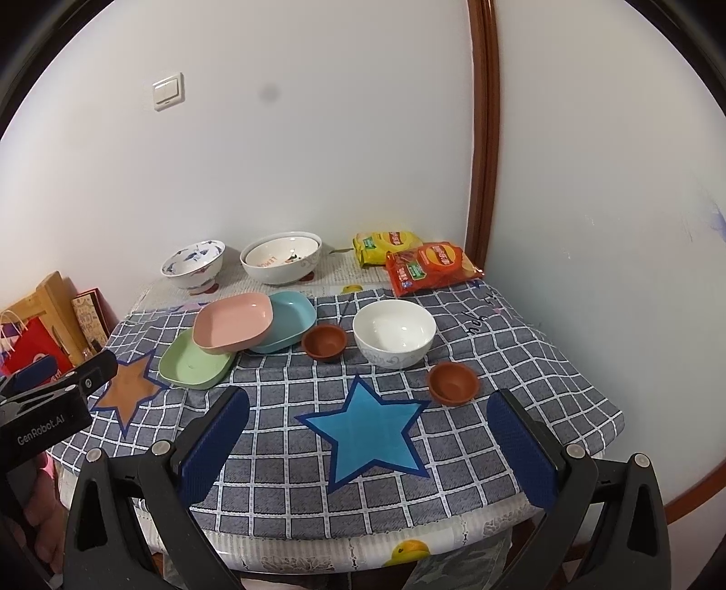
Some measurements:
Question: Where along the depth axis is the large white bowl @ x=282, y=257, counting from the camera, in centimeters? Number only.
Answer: 68.6

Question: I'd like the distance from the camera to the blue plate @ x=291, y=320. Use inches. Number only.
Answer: 19.8

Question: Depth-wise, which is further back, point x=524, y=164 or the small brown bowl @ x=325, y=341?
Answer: point x=524, y=164

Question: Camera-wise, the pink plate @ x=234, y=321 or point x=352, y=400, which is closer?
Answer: point x=352, y=400

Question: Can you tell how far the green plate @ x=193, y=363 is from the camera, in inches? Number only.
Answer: 16.3

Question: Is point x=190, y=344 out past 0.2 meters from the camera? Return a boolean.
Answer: true

